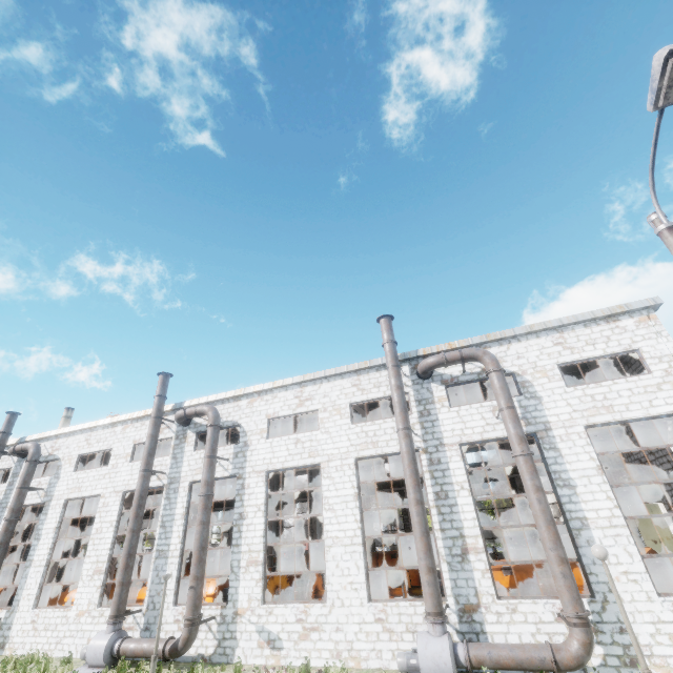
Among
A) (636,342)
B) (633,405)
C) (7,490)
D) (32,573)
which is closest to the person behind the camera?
(633,405)

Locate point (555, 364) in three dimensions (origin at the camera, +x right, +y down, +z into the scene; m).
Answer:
(9.00, 1.14, 13.82)

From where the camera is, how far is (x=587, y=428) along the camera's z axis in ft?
41.4

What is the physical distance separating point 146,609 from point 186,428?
809 centimetres

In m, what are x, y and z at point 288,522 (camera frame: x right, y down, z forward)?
(-7.95, 30.85, 55.94)

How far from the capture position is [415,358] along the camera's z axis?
16.0 metres

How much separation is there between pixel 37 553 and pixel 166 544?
9.07m

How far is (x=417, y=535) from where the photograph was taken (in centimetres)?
1177

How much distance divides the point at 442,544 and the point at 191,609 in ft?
33.4

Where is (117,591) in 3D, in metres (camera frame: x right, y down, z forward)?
(-9.61, 11.17, 14.74)

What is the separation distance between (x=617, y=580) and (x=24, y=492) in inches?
1136

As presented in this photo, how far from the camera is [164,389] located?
19.5 metres

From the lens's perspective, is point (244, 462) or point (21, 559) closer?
point (244, 462)

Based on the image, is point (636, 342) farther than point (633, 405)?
Yes

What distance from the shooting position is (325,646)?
12297 mm

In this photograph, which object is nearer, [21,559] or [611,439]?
[611,439]

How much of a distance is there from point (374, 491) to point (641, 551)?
20123 mm

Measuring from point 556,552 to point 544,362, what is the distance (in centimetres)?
694

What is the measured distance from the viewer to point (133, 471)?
19.0 meters

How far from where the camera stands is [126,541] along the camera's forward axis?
1570 cm

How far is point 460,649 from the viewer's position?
399 inches

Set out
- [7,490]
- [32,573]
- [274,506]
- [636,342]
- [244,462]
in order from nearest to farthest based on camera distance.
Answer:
1. [636,342]
2. [244,462]
3. [32,573]
4. [7,490]
5. [274,506]

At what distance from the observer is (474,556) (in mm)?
11945
